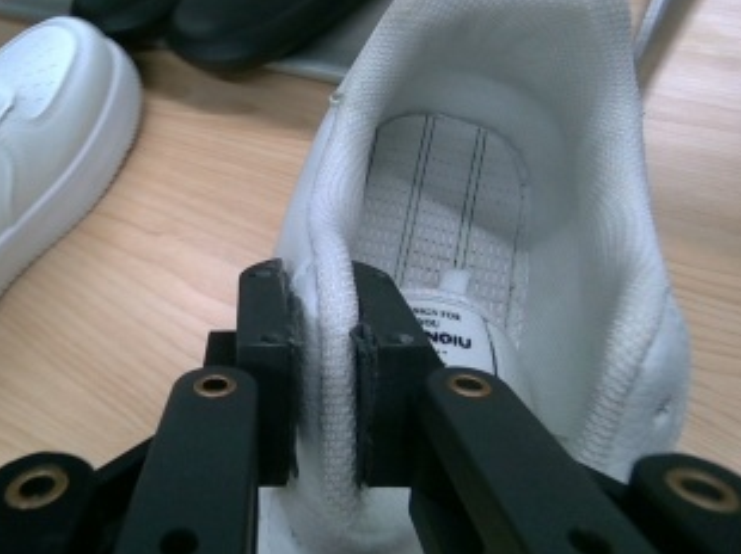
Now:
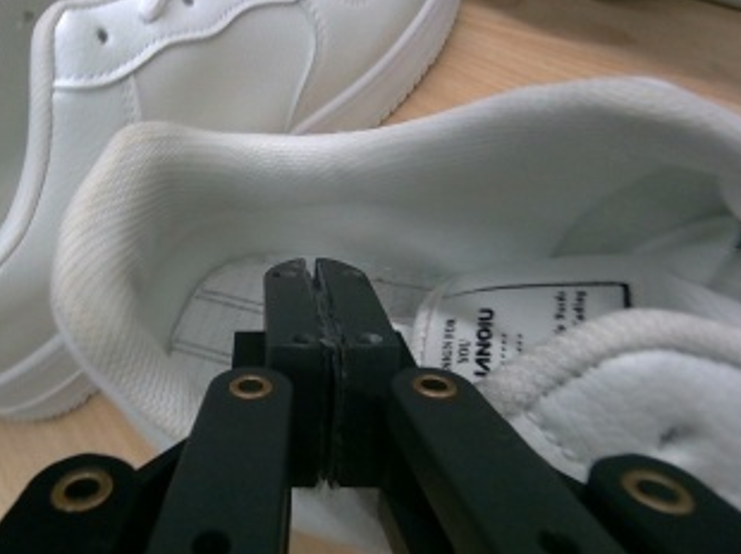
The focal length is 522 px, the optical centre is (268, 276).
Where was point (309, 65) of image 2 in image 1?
[11, 176]
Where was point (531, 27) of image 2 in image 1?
[196, 109]
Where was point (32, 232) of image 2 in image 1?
out of view
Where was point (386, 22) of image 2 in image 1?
[69, 133]
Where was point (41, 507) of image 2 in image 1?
on the gripper
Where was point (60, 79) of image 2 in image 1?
out of view
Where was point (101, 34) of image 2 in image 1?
out of view
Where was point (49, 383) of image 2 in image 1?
out of view
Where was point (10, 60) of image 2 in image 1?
out of view
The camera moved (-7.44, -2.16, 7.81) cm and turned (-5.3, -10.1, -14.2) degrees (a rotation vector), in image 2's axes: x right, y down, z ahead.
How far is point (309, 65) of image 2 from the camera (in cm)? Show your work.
Match in image 1: (11, 176)
Lens distortion: small
Without the rotation = (11, 176) rotated by (5.3, 10.1, 14.2) degrees = (147, 86)
Shift in x = 147 − 309 = -162 px
Pixels from centre = 147 − 268 = -121 px
Depth = (focal length × move right − pixels from centre × move ahead) / shift = (522 × (-7.44) − (-121) × 7.81) / (-162) = (-3883.68 − (-945.01)) / (-162) = -2938.67 / (-162) = 18.1 cm
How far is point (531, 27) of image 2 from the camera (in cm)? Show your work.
Match in image 1: (196, 109)
Lens distortion: small
Without the rotation = (196, 109) rotated by (5.3, 10.1, 14.2) degrees = (337, 53)
Shift in x = 337 − 531 = -194 px
Pixels from centre = 337 − 268 = 69 px
Depth = (focal length × move right − pixels from centre × move ahead) / shift = (522 × (-7.44) − 69 × 7.81) / (-194) = (-3883.68 − 538.89) / (-194) = -4422.57 / (-194) = 22.8 cm
